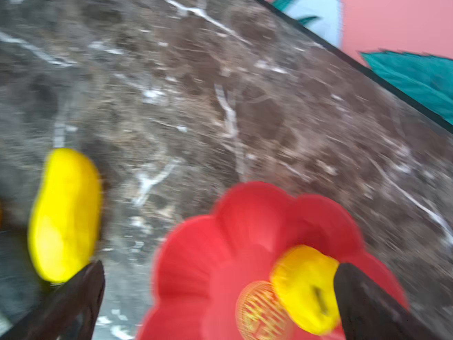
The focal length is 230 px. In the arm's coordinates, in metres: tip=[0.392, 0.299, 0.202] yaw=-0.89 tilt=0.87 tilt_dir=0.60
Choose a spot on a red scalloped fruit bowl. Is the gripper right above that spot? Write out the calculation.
Red scalloped fruit bowl: at (221, 251)
Spot straight below the gripper: (202, 256)
Offset right in the image ≈ 0.022 m
Offset up in the image ≈ 0.003 m
Image right, in the arm's axes = (cos(yaw), sin(yaw)) = (cos(-0.89), sin(-0.89)) = (0.629, -0.777)
Image up, in the arm's axes = (-sin(yaw), cos(yaw)) = (0.777, 0.629)
Move = offset right · image right + offset up · image up = 0.022 · (0.629, -0.777) + 0.003 · (0.777, 0.629) = (0.016, -0.015) m
New position = tip + move = (0.392, 0.299) + (0.016, -0.015) = (0.408, 0.284) m
Length of the move = √(0.016² + (-0.015)²) = 0.022 m
Lined up (within 0.02 m)? 0.022 ≥ 0.02, so no
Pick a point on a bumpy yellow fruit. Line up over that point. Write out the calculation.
Bumpy yellow fruit: at (63, 229)
Spot straight below the gripper: (202, 256)
Offset right in the image ≈ -0.130 m
Offset up in the image ≈ 0.023 m
Image right, in the arm's axes = (cos(yaw), sin(yaw)) = (cos(-0.89), sin(-0.89)) = (0.629, -0.777)
Image up, in the arm's axes = (-sin(yaw), cos(yaw)) = (0.777, 0.629)
Move = offset right · image right + offset up · image up = -0.130 · (0.629, -0.777) + 0.023 · (0.777, 0.629) = (-0.064, 0.115) m
New position = tip + move = (0.392, 0.299) + (-0.064, 0.115) = (0.328, 0.414) m
Length of the move = √((-0.064)² + 0.115²) = 0.132 m
Already lined up (within 0.02 m)? 0.132 ≥ 0.02, so no
